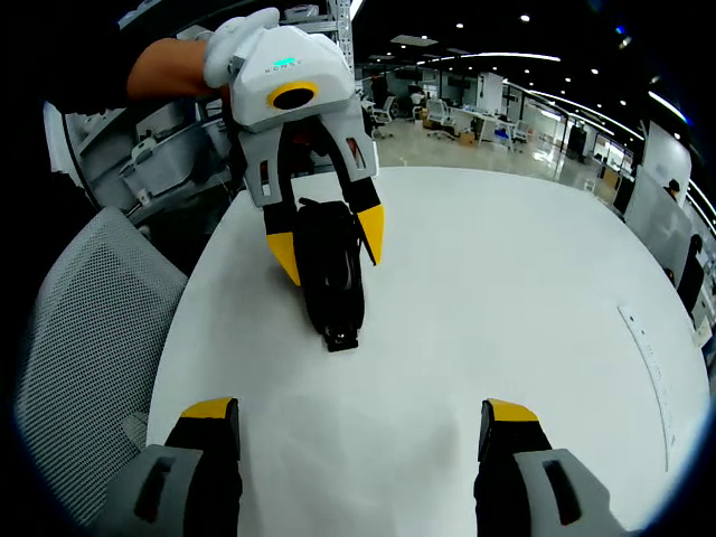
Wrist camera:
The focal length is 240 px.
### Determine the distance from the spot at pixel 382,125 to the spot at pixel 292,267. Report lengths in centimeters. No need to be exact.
roughly 460 cm

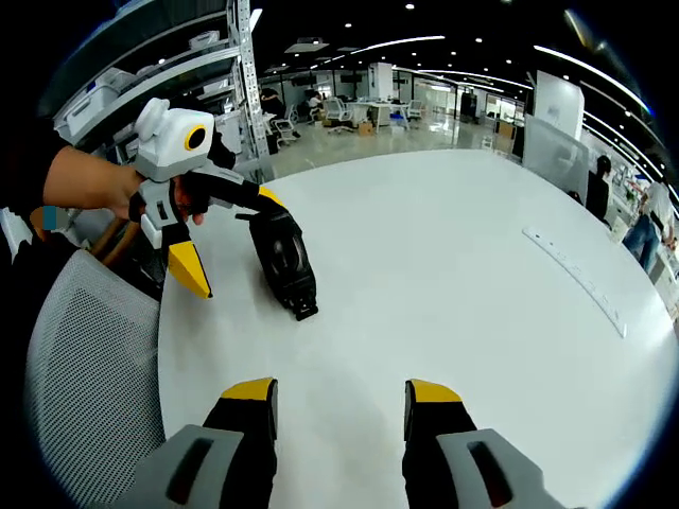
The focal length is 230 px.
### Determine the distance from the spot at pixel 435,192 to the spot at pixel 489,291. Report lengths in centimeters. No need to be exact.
roughly 24 cm

